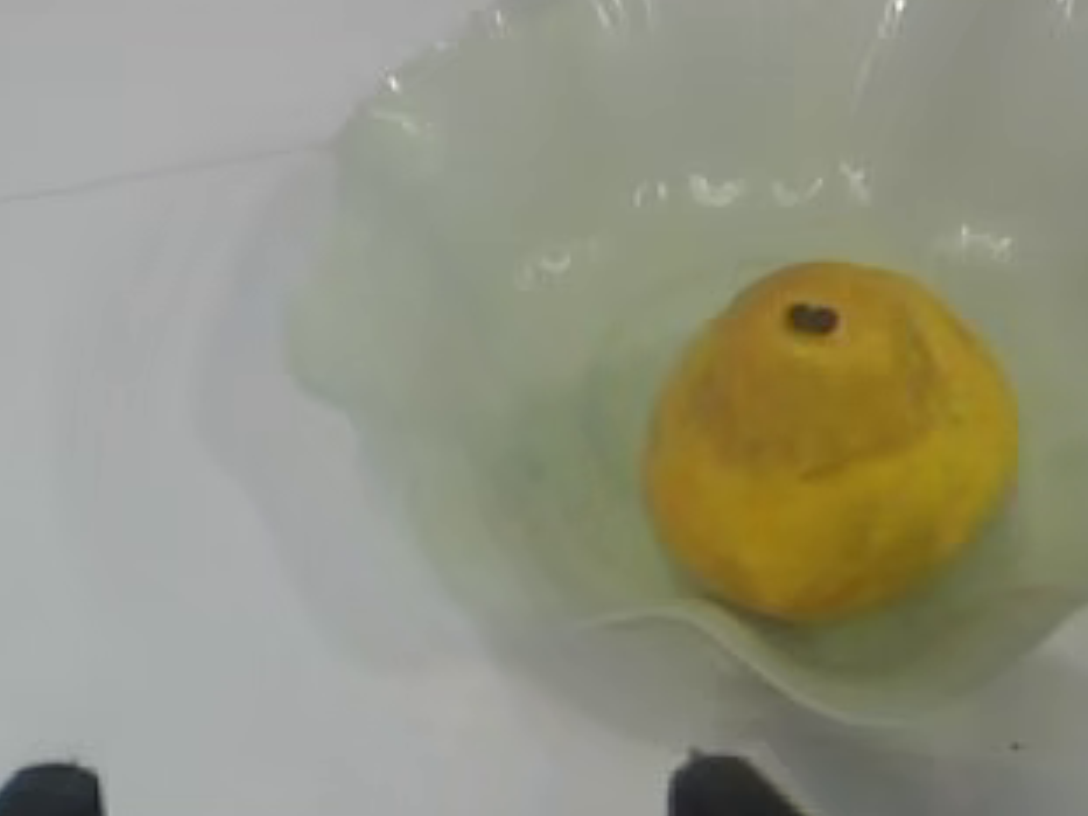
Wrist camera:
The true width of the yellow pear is 7.3 centimeters.
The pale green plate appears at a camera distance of 43.1 centimeters.
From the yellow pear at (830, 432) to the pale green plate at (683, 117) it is 13.9 centimeters.
